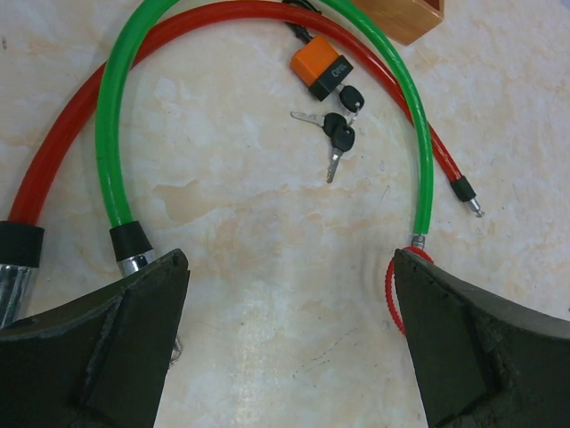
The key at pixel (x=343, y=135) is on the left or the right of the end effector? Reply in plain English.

The key at pixel (x=343, y=135)? right.

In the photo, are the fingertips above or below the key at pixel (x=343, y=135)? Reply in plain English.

The fingertips appear below the key at pixel (x=343, y=135) in the photo.

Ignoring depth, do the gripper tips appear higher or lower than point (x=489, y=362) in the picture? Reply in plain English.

The gripper tips are higher in the picture.

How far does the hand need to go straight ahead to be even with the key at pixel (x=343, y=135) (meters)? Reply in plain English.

Still 0.163 m.

